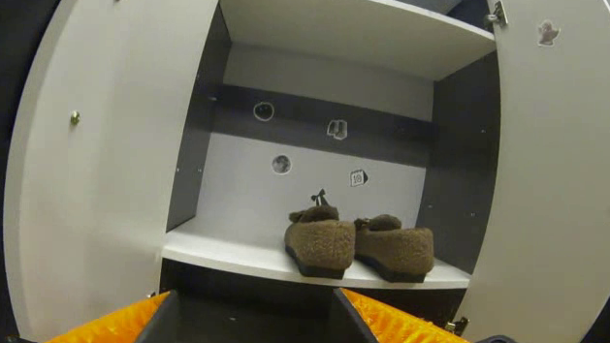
The point at (40, 297) sits 12.3cm from the camera.
The point at (59, 141) sits 13.8cm from the camera.
The point at (412, 324) sits 11.2cm from the camera.
The point at (401, 107) sits 68.4cm from the camera.
The point at (175, 28) sits 27.4cm from the camera.
The point at (14, 179) sits 10.5cm from the camera.
